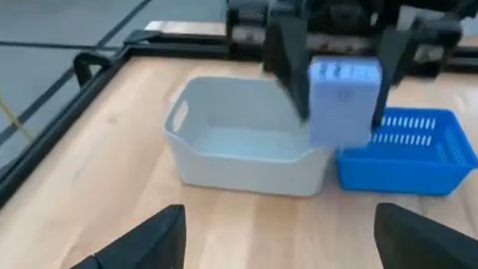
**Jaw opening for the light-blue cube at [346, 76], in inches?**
The light-blue cube at [346, 76]: about 1.7 in.

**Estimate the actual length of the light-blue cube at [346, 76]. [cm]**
Estimated 6.2 cm.

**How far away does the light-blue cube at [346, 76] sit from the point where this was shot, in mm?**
Approximately 259 mm.

